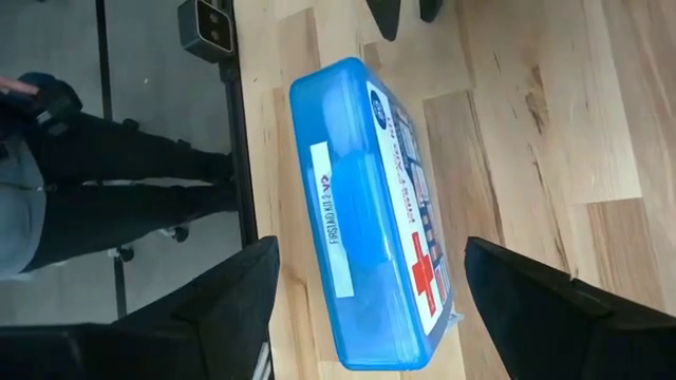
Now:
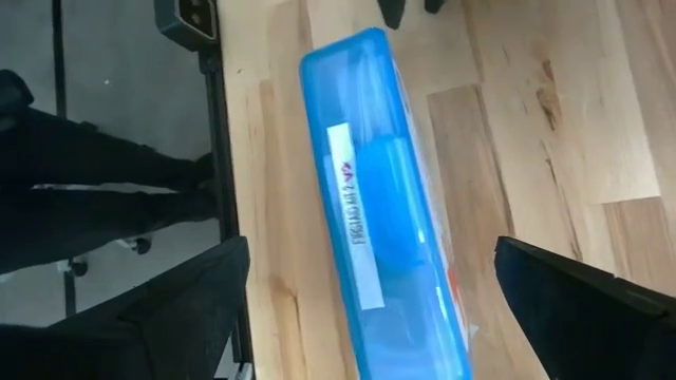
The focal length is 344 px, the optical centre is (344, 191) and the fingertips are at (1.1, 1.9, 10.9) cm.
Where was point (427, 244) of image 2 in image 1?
[391, 244]
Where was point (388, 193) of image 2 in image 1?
[357, 201]
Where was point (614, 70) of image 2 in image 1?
[600, 73]
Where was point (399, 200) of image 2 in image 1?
[367, 207]
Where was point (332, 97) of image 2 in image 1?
[314, 119]
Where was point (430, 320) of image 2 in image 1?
[392, 308]
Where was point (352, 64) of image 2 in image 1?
[331, 90]
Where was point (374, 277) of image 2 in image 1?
[346, 271]
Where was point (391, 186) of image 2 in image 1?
[360, 195]
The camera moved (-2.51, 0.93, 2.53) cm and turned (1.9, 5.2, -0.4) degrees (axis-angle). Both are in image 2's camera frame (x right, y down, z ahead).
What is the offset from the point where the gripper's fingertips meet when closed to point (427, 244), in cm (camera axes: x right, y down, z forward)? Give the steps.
In image 1: (391, 244)
Lens distortion: small
Corrected for the turn = (391, 244) rotated by (-1.9, -5.2, 0.4) degrees = (359, 255)
Shift in x = 359 − 427 = -68 px
Pixels from centre = 359 − 344 = 15 px
Depth = (focal length × move right − pixels from centre × move ahead) ÷ shift = (344 × (-2.51) − 15 × 2.53) ÷ (-68) = (-863.44 − 37.95) ÷ (-68) = -901.39 ÷ (-68) = 13.3 cm
Right of the camera = (x − centre x) × depth ÷ focal length = (427 − 344) × 13.3 ÷ 344 = 3.2 cm
Down from the camera = (y − centre y) × depth ÷ focal length = (244 − 191) × 13.3 ÷ 344 = 2.0 cm
From the fingertips = (right, down, depth) − fingertips = (3.2, 2.0, 13.3) − (1.1, 1.9, 10.9) = (2.1, 0.1, 2.4) cm
If I closed now, would that point be between the fingertips? no
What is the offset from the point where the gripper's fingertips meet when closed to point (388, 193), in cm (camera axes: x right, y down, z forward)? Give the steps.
In image 1: (357, 201)
Lens distortion: small
Corrected for the turn = (357, 201) rotated by (-1.9, -5.2, 0.4) degrees = (326, 212)
Shift in x = 326 − 388 = -62 px
Pixels from centre = 326 − 344 = -18 px
Depth = (focal length × move right − pixels from centre × move ahead) ÷ shift = (344 × (-2.51) − (-18) × 2.53) ÷ (-62) = (-863.44 − (-45.54)) ÷ (-62) = -817.9 ÷ (-62) = 13.2 cm
Right of the camera = (x − centre x) × depth ÷ focal length = (388 − 344) × 13.2 ÷ 344 = 1.7 cm
Down from the camera = (y − centre y) × depth ÷ focal length = (193 − 191) × 13.2 ÷ 344 = 0.1 cm
From the fingertips = (right, down, depth) − fingertips = (1.7, 0.1, 13.2) − (1.1, 1.9, 10.9) = (0.6, -1.8, 2.3) cm
If I closed now, would that point be between the fingertips? no
